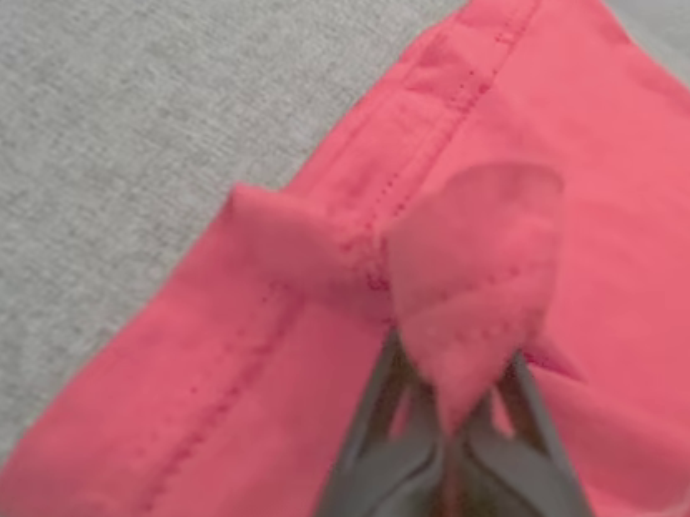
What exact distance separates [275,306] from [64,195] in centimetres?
3.9

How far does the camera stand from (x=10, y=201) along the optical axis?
13.7 centimetres

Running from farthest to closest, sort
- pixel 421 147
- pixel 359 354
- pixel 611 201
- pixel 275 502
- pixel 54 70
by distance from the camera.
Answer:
pixel 611 201 → pixel 421 147 → pixel 54 70 → pixel 359 354 → pixel 275 502

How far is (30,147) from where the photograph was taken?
14.6cm

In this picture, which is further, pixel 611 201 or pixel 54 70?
pixel 611 201

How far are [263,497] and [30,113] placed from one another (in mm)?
81

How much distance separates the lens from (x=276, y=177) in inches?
6.39

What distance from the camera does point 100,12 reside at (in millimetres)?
175

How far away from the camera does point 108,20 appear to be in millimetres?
174

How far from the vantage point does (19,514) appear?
10.7 cm

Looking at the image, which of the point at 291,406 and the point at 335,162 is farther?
the point at 335,162

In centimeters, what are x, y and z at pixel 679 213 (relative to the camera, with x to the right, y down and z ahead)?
(9.0, -1.2, 21.1)

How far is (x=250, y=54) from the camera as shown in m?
0.185

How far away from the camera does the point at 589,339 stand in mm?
165

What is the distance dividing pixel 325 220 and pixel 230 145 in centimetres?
3.2

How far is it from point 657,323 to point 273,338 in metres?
0.092

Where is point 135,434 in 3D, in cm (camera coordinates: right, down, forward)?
(-2.8, 2.4, 11.5)

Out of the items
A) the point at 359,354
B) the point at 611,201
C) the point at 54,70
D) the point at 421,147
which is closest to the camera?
the point at 359,354

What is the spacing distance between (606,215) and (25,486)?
0.143 m

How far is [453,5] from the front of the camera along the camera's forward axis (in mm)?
244

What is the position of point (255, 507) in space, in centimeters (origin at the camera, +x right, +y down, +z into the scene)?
(-1.2, 3.4, 11.4)
